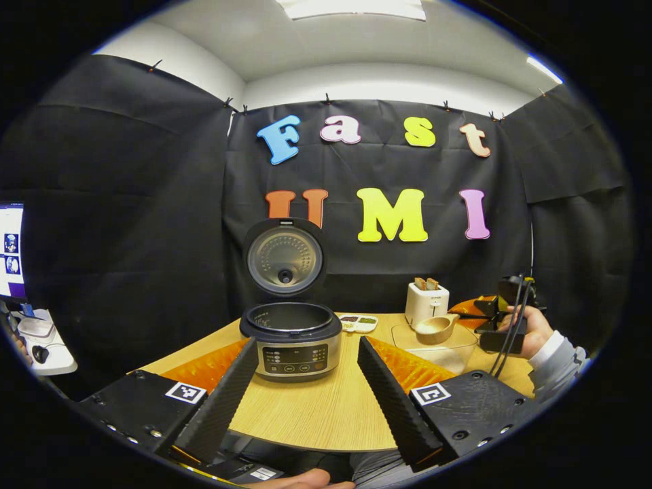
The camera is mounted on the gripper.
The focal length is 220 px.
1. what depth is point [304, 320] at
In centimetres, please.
54.5 centimetres
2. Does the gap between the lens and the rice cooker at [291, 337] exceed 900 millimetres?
no
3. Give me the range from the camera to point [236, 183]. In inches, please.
42.7 inches
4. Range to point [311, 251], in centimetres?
66.3 centimetres
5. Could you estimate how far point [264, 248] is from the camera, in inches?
25.5 inches
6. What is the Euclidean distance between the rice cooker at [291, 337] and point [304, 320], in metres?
0.163 metres
